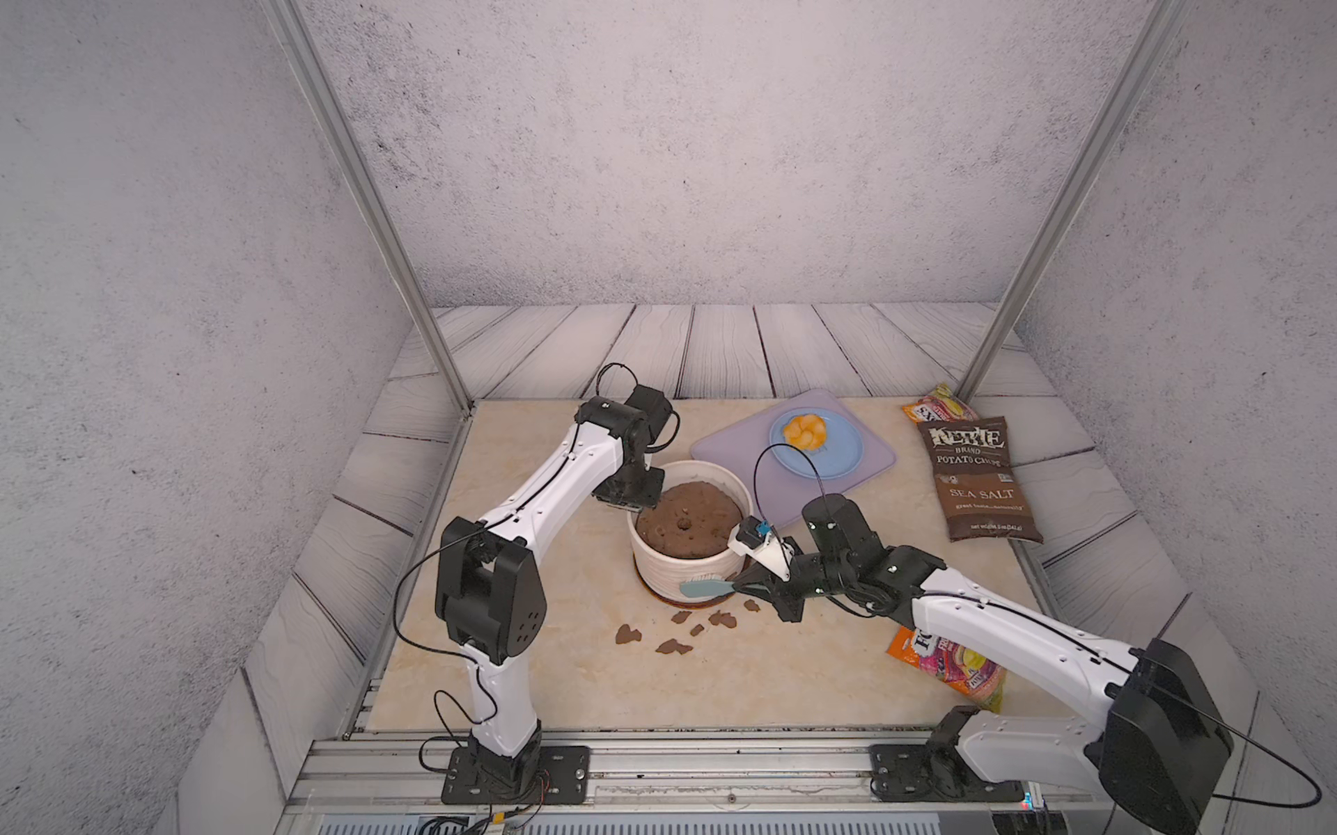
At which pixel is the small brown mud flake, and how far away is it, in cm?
(670, 645), 87.0 cm
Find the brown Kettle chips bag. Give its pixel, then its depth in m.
(968, 458), 1.073 m
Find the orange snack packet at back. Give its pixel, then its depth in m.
(940, 404), 1.180 m
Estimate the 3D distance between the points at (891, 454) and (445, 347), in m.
0.989
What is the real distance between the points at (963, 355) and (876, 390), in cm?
19.8
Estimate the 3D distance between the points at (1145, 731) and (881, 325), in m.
0.861
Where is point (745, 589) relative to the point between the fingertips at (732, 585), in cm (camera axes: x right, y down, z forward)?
1.7, 0.2, -1.4
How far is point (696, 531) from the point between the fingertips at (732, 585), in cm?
13.7
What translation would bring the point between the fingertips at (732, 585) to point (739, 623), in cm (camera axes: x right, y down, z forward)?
2.3, 10.0, 12.5
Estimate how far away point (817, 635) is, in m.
0.880
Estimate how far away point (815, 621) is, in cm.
89.6
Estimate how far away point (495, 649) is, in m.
0.505
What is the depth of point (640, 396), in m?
0.730
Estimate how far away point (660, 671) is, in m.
0.844
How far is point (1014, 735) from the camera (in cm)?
57.1
